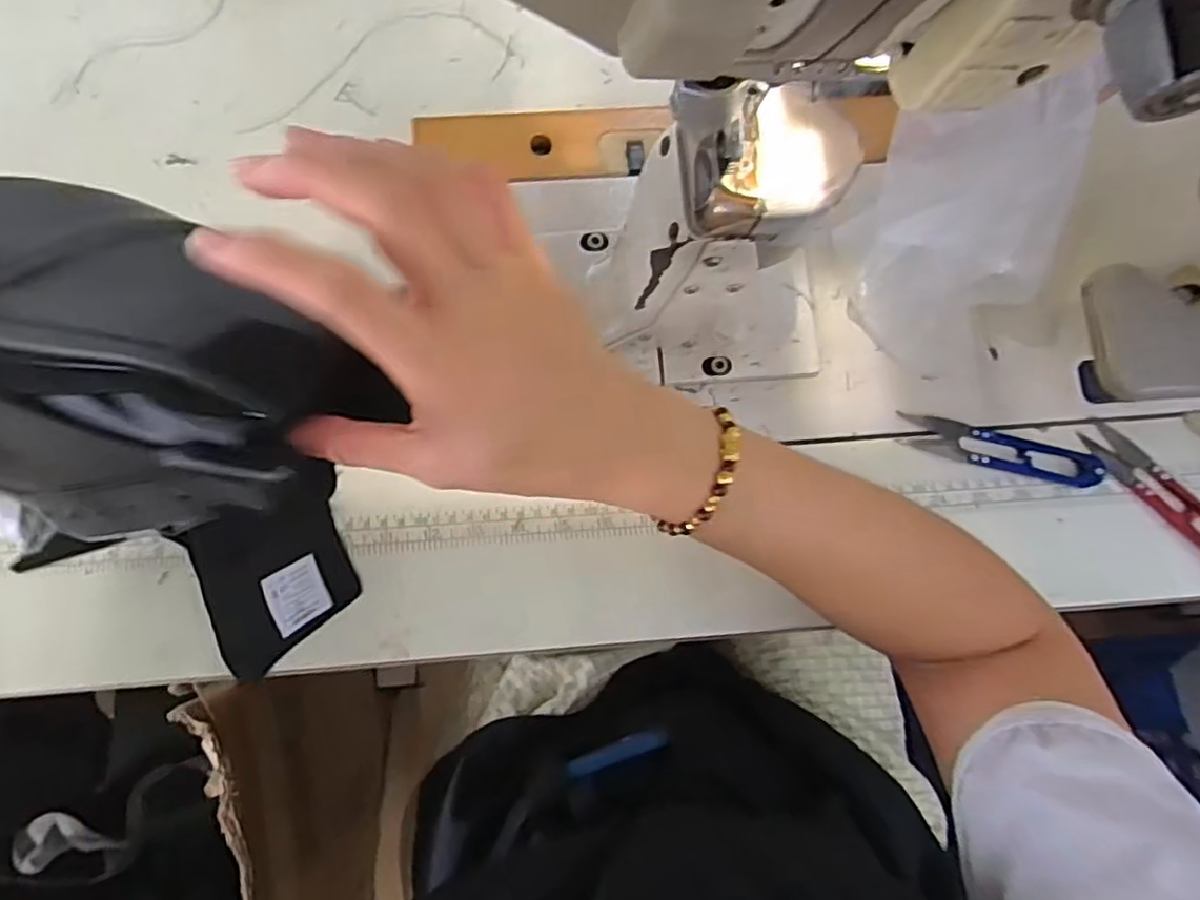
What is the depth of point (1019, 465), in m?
0.42
